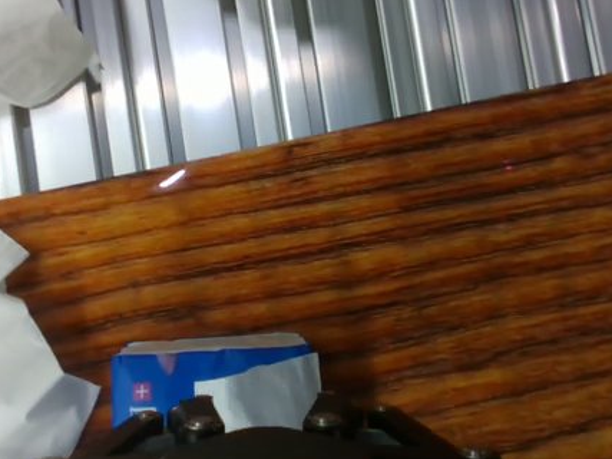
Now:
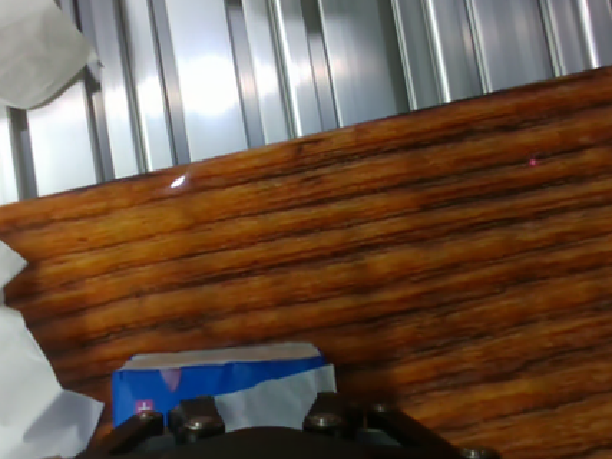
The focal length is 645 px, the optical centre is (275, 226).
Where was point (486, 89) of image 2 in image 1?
[464, 97]
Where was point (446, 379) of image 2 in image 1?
[422, 368]
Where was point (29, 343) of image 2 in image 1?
[31, 329]
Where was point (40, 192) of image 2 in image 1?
[42, 187]
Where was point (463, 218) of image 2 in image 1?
[441, 219]
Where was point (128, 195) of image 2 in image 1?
[126, 192]
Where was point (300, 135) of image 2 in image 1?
[290, 137]
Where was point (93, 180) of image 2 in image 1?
[93, 176]
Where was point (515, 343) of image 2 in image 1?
[486, 336]
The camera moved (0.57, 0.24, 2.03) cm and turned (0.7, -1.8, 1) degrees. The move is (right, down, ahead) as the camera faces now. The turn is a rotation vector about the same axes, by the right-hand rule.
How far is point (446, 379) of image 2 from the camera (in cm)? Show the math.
Match in image 1: (422, 368)
Lens distortion: small
Without the rotation = (422, 368) rotated by (-0.7, 1.8, -1) degrees = (446, 375)
Shift in y = 375 - 379 = -4 px, too small to triangulate
Estimated depth ≈ 32.4 cm
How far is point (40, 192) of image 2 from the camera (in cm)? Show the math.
Match in image 1: (42, 187)
Lens distortion: small
Without the rotation = (42, 187) rotated by (-0.7, 1.8, -1) degrees = (64, 199)
Shift in x = 64 - 40 = 24 px
Pixels from centre = 64 - 275 = -211 px
Depth = (focal length × move right - pixels from centre × move ahead) / shift = (645 × 0.57 - (-211) × 2.03) / 24 = (367.65 - (-428.33)) / 24 = 795.98 / 24 = 33.2 cm
